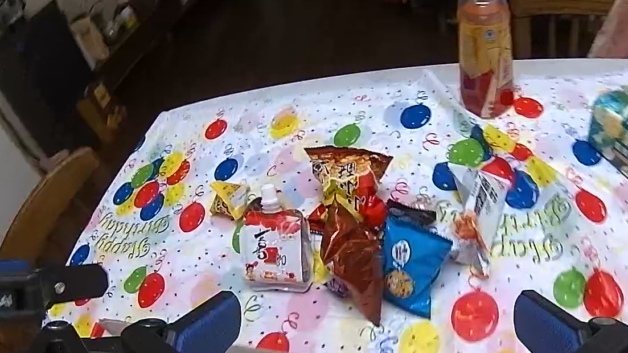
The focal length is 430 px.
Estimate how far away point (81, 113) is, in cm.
198.7
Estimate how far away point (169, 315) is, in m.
0.433
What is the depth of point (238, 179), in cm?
56.3
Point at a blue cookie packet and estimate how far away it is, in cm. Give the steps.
Position in the image: (415, 254)
Edges: (396, 305), (420, 227)
Size in the image = sqrt((420 - 396)**2 + (305 - 227)**2) = 82 px
True size ~ 7.6 cm
Distance from the camera = focal length * true size / size in the image = 430 * 7.6 / 82 = 39.9 cm
